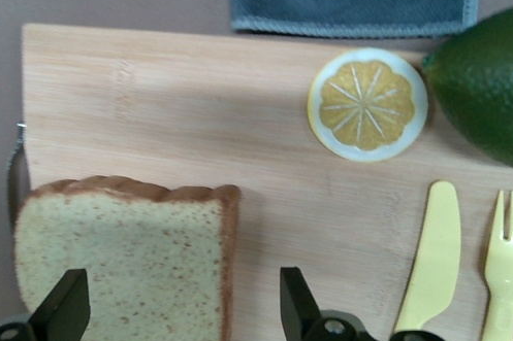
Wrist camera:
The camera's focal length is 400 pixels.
How far forward must the end effector still travel before its fingertips draw even with the yellow knife? Use m. No need to be exact. Tell me briefly.
Around 0.05 m forward.
Need to know: does aligning with the yellow knife require a leftward move of the jaws? Answer yes or no.
no
Test item: indicate whether the fork is located left or right of the gripper. Tell me briefly.
Hmm, right.
Gripper aimed at the plain brown-crusted slice, within 0.03 m? Answer yes or no.
no
Please estimate how far the plain brown-crusted slice lies ahead of the gripper tips along its pointing axis. Use m. No need to be exact. Answer in a sentence.
The plain brown-crusted slice is 0.07 m ahead.
